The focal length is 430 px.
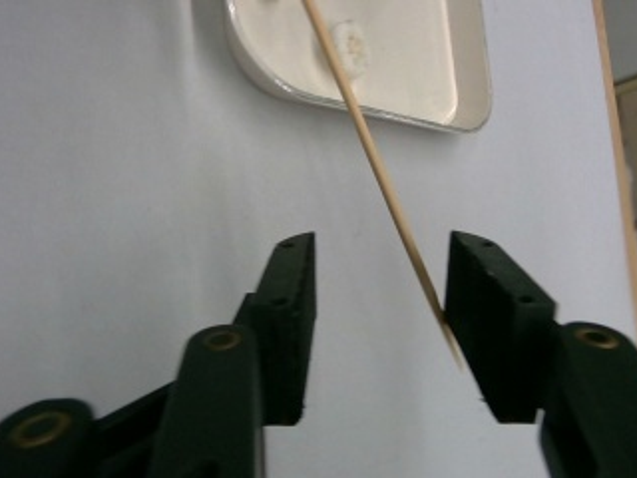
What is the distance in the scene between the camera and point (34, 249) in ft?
0.39

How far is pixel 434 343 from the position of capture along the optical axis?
20.5 cm

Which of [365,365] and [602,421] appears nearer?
[602,421]

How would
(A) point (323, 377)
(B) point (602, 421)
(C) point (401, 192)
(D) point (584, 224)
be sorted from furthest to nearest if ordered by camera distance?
(D) point (584, 224) > (C) point (401, 192) > (A) point (323, 377) > (B) point (602, 421)

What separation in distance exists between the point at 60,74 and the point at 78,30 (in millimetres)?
15

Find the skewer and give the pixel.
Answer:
[377,170]

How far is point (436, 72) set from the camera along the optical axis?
0.23m

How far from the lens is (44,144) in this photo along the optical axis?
122 millimetres

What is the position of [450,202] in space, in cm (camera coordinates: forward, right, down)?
(22.5, 7.0, -1.9)

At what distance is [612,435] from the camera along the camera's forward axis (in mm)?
47

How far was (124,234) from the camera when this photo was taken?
0.13 meters

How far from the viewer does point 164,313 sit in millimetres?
135

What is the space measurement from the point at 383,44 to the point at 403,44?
0.051 feet

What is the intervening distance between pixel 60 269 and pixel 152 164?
40 mm

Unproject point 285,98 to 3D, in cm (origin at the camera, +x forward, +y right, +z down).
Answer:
(16.4, -1.2, -5.3)

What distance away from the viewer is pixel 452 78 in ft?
0.77

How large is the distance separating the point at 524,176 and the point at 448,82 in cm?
8.7

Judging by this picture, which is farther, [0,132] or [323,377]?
[323,377]
